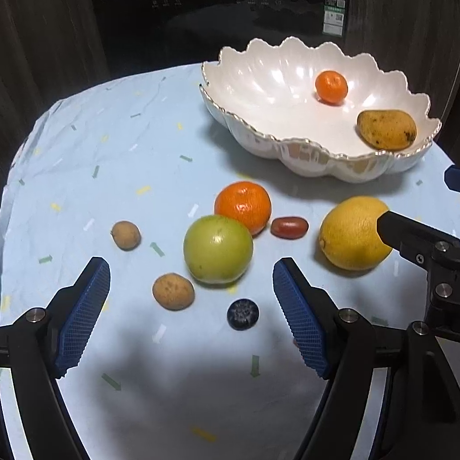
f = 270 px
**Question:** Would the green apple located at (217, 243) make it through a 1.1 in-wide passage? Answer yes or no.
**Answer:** no

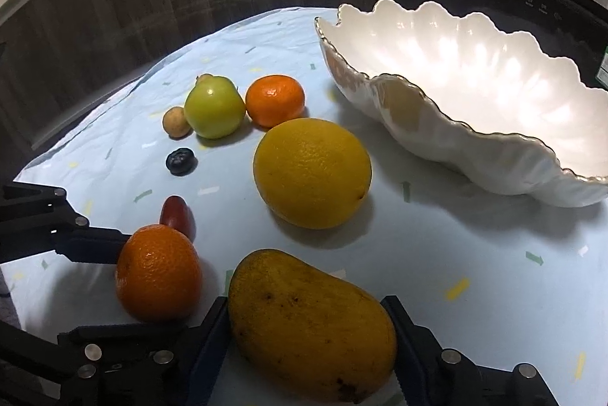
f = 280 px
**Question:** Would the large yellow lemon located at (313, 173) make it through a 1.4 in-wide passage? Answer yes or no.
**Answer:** no

